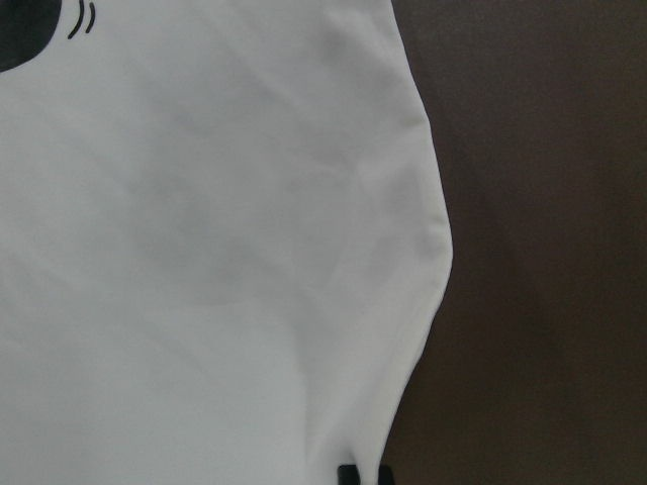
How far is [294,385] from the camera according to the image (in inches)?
8.39

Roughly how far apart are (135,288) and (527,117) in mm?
199

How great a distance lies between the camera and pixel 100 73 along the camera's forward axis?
23.6 centimetres

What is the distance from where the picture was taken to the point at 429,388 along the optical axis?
206 mm

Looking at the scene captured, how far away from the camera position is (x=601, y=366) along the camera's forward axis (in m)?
0.20

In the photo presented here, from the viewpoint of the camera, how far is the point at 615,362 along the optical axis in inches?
7.72

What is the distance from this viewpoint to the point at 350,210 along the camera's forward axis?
21.5cm

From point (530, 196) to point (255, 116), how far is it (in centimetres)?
13.1

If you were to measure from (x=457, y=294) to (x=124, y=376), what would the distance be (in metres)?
0.16

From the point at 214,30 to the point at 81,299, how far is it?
148 millimetres

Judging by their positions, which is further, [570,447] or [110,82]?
[110,82]

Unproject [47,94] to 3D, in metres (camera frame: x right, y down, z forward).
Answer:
(-0.143, -0.075, 0.239)

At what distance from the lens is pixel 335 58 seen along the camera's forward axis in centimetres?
22.1

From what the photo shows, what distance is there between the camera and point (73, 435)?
0.746 ft

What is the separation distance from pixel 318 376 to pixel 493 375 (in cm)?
7.6

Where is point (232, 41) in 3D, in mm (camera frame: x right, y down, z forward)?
(-45, -97, 228)

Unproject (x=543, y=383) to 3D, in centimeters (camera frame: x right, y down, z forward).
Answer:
(9.3, 6.1, 20.0)

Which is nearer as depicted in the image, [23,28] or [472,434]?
[472,434]

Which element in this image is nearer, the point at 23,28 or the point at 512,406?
the point at 512,406

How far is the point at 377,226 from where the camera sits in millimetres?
213

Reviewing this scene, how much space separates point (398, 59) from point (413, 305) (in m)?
0.11
